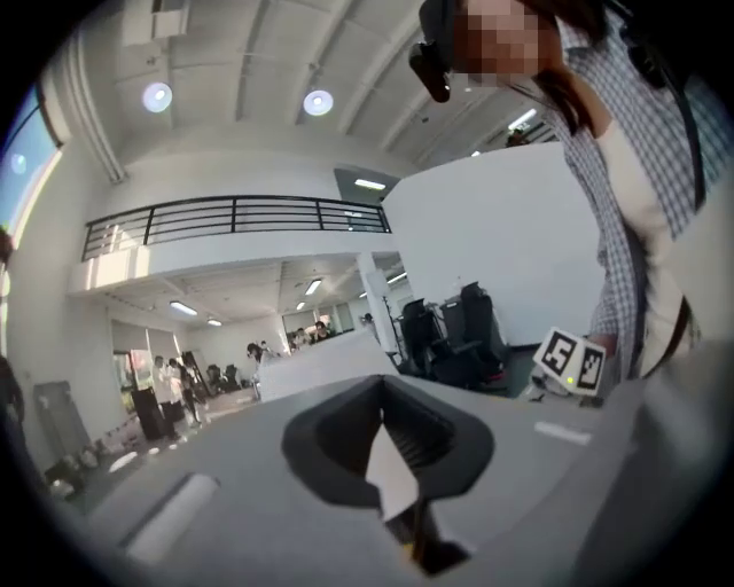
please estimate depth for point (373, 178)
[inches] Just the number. 153.3
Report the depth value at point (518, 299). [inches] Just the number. 68.0
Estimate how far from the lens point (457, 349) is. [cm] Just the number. 113.8
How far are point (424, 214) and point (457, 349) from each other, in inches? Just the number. 91.0
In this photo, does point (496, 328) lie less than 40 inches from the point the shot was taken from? No.
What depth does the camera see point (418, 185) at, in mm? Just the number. 2677
